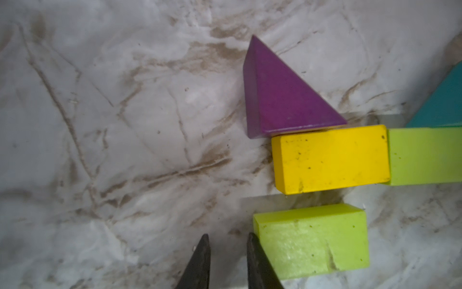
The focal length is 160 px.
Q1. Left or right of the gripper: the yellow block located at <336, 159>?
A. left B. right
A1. B

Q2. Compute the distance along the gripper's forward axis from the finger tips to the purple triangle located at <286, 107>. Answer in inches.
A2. 0.3 in.

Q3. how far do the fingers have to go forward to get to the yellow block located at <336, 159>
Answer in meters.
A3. 0.013 m.

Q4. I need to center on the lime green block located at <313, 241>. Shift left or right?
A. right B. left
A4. A

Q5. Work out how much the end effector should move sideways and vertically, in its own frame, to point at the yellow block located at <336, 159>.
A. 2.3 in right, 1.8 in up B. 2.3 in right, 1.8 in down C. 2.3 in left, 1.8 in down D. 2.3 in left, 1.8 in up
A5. A

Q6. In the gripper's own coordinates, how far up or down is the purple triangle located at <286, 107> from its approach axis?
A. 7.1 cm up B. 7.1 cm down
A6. A

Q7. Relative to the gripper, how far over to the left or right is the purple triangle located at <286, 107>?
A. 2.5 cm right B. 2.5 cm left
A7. A

